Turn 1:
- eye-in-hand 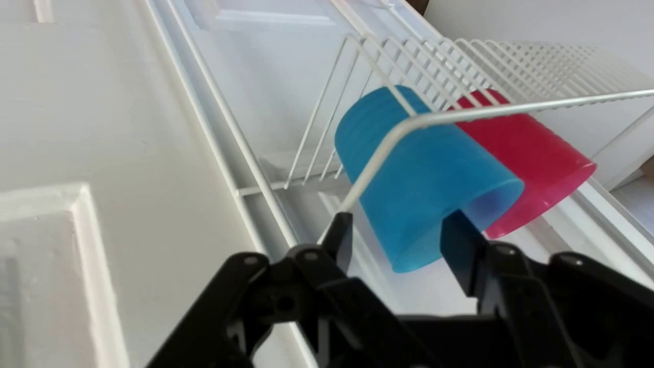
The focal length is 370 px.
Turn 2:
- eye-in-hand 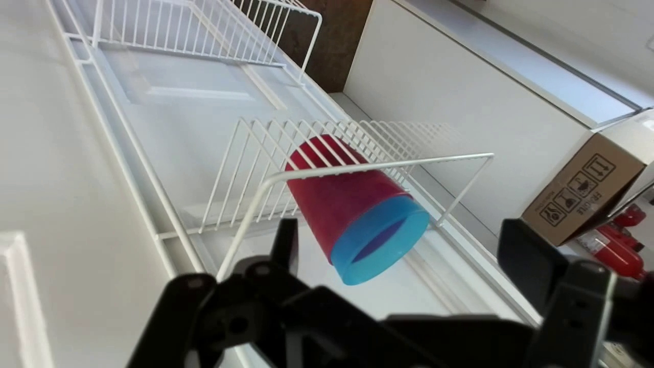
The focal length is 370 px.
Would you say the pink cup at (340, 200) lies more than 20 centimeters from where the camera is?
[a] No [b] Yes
[b]

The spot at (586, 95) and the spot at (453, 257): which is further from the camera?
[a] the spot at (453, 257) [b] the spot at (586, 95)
[b]

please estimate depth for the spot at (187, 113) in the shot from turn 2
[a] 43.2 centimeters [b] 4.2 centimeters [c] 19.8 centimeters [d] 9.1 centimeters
[a]

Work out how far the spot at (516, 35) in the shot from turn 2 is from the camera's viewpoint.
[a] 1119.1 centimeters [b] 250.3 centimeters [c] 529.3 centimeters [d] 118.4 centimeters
[d]

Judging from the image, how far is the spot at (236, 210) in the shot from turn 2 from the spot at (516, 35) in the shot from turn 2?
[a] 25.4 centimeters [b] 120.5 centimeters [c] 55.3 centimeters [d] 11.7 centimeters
[b]

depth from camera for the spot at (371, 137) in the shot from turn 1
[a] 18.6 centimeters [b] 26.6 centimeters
[a]

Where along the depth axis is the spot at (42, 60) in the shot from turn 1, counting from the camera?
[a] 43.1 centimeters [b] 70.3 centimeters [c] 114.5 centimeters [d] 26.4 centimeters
[d]

